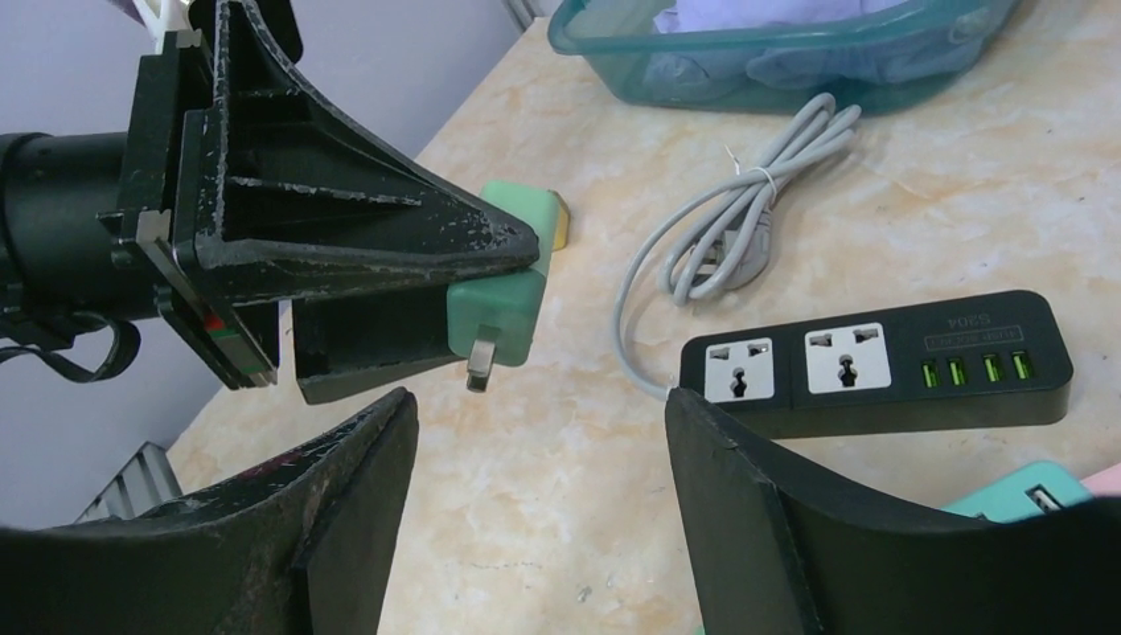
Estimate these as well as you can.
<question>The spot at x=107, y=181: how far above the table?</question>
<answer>25.8 centimeters</answer>
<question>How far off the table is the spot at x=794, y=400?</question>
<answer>3.1 centimeters</answer>
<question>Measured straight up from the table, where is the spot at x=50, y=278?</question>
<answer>25.1 centimeters</answer>
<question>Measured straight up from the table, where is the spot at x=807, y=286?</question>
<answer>0.0 centimeters</answer>
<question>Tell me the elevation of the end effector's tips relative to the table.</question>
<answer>17.0 centimeters</answer>
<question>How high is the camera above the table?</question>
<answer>28.0 centimeters</answer>
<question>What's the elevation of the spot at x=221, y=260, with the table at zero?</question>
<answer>23.9 centimeters</answer>
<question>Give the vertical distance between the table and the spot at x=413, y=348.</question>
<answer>16.6 centimeters</answer>
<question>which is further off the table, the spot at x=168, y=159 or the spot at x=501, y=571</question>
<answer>the spot at x=168, y=159</answer>
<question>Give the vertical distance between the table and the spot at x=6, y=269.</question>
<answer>25.8 centimeters</answer>
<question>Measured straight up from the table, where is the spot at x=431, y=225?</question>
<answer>20.7 centimeters</answer>
